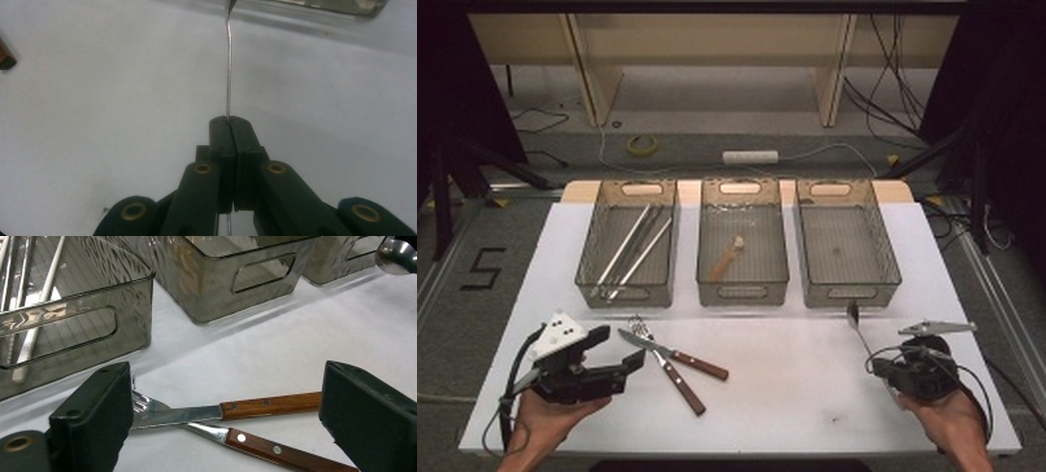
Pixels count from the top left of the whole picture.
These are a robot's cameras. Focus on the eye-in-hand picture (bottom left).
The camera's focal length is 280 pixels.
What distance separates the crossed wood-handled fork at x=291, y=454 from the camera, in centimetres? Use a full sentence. The distance between the lens and the crossed wood-handled fork at x=291, y=454 is 19.8 cm.
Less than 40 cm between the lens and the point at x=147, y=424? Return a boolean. True
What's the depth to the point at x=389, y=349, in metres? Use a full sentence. The estimated depth of the point at x=389, y=349 from the camera is 0.311 m.
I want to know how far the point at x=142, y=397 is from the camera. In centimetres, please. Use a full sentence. The distance between the lens and the point at x=142, y=397 is 22.1 cm.
